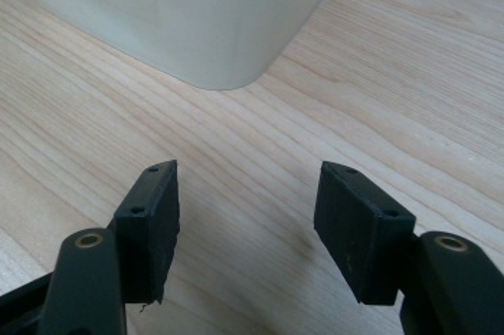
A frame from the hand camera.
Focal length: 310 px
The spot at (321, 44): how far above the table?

Around 0.0 centimetres.

